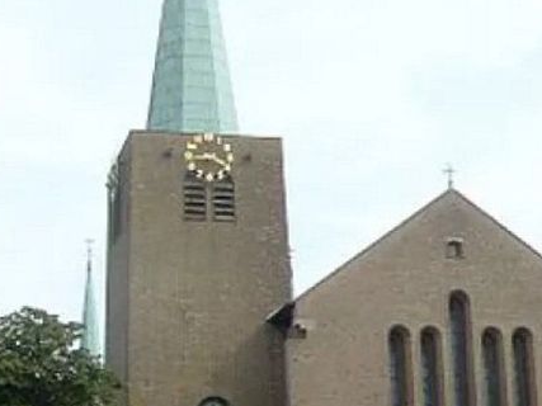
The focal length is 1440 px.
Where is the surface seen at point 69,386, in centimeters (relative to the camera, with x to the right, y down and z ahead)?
(-575, 525, 4134)

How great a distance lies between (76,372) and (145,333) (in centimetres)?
635

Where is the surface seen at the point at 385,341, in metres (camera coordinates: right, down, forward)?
(3.61, 4.39, 45.19)

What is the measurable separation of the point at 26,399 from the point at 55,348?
5.44 ft

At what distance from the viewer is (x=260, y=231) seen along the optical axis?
163 ft

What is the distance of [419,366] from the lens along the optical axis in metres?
45.3

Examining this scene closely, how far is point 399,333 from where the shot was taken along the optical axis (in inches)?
1797

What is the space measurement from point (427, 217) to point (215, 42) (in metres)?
11.2

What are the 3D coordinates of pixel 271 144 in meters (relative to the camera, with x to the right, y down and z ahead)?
(0.01, -2.07, 50.68)

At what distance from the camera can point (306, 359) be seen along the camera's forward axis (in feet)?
146

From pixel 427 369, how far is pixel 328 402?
3651mm

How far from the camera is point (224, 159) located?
164 feet

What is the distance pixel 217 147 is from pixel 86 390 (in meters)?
11.8

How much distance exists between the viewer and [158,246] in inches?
1907

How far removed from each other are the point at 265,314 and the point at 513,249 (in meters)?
8.64

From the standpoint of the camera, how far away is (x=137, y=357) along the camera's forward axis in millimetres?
47143

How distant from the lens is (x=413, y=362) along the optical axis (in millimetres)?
45072

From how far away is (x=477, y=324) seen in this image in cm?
4582
